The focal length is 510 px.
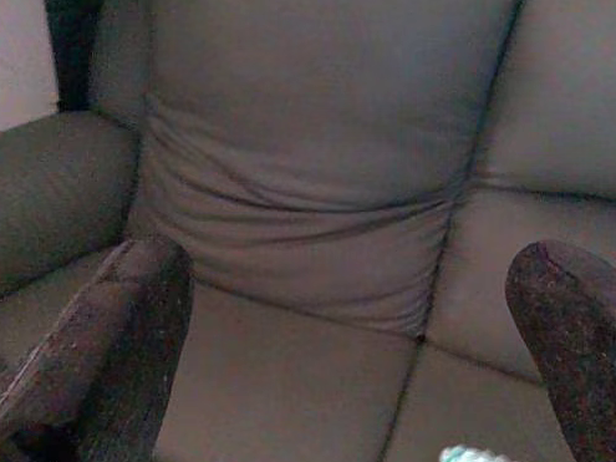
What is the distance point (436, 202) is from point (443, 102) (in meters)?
0.142

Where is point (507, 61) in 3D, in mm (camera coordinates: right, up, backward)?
(250, 212, -629)

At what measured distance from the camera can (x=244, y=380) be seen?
61.3cm

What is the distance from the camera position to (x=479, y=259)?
0.689 m

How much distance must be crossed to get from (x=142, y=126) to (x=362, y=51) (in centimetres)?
40.0

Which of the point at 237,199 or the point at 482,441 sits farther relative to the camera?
the point at 237,199

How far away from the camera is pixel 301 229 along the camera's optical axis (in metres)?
0.714

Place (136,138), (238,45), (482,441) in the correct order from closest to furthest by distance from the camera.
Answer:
(482,441)
(238,45)
(136,138)

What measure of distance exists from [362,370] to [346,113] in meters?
0.329

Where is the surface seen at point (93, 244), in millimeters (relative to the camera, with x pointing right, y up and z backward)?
(-333, -21, -799)

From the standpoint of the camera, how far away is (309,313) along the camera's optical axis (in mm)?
733

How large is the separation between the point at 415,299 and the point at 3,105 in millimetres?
680

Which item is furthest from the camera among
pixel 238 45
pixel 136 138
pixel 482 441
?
pixel 136 138

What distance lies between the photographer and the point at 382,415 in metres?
0.592

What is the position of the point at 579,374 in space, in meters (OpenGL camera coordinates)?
(0.042, -0.022, -0.077)

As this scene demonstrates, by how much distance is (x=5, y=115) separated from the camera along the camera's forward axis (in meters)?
0.784

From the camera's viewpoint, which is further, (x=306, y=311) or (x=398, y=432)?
(x=306, y=311)

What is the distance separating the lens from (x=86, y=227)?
782mm

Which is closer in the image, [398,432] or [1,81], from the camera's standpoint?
[398,432]

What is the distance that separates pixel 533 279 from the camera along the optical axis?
0.303 feet

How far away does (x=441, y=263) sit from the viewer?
71.8 cm

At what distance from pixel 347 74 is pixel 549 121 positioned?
255 mm

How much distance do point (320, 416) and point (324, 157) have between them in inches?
12.78
